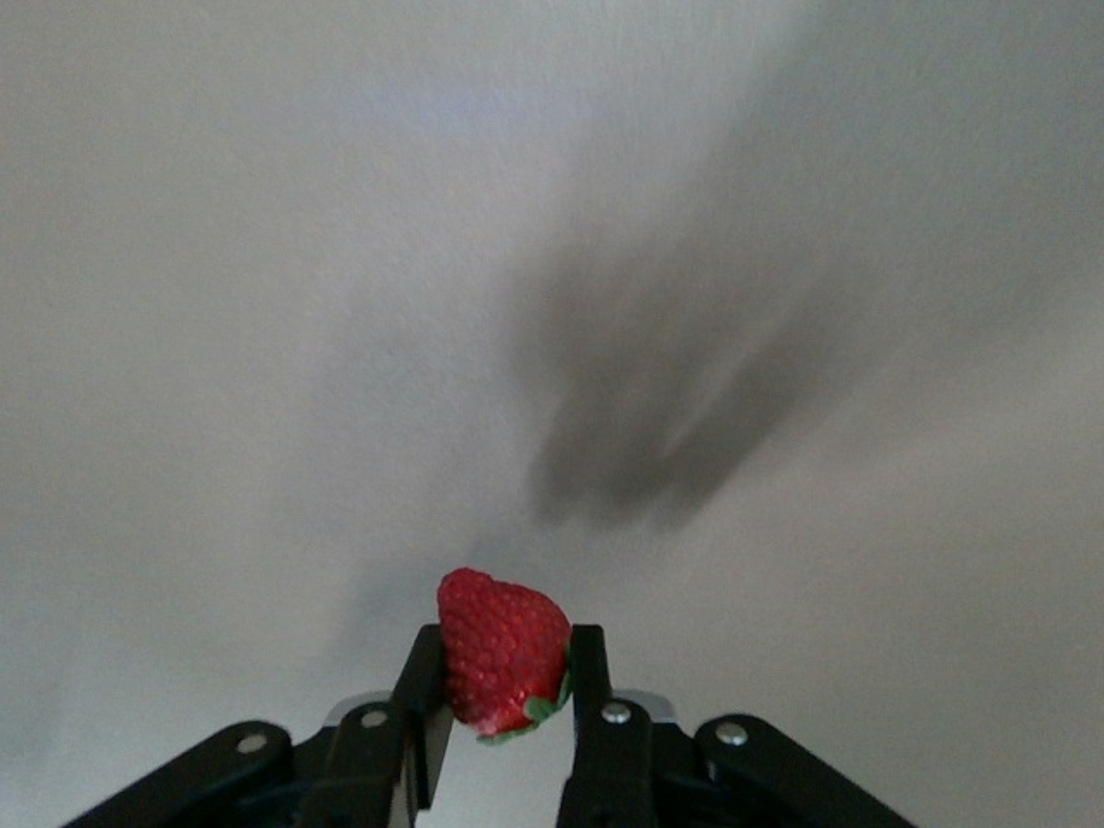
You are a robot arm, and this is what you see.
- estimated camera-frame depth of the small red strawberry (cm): 14.2
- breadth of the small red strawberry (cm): 2.6
